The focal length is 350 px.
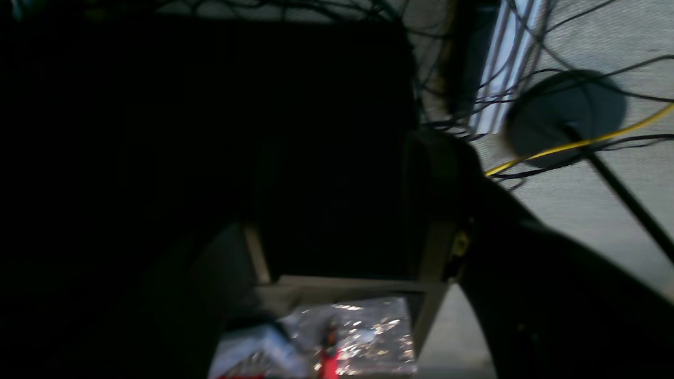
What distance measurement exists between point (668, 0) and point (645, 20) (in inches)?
1.45

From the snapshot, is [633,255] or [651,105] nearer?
[651,105]

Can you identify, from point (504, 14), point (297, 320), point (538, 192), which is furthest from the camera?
point (538, 192)

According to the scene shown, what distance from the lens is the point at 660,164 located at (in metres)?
0.70

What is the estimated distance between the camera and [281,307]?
0.862ft

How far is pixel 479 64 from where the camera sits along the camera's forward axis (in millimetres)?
561

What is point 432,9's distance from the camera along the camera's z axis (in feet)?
1.76

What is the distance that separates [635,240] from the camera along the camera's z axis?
85.0 centimetres

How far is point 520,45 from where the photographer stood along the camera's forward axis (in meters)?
0.54

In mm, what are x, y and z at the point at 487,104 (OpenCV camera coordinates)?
(273, -153, 616)

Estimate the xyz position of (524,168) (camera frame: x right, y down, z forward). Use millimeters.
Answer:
(393, -43, 715)

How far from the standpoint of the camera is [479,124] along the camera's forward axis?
648 mm

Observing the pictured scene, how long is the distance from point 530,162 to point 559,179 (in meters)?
0.13

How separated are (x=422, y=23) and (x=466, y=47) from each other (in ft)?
0.27

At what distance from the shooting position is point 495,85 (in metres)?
0.59

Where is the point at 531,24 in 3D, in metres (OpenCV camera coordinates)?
(0.305, -0.257, 0.522)

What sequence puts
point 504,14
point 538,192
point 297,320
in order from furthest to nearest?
point 538,192 > point 504,14 > point 297,320

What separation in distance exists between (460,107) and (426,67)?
0.315 ft

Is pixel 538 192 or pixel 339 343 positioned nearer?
pixel 339 343

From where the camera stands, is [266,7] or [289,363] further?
[266,7]

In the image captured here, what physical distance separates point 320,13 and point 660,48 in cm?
57.6

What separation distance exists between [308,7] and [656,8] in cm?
55.6

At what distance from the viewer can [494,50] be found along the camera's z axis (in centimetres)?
54.5
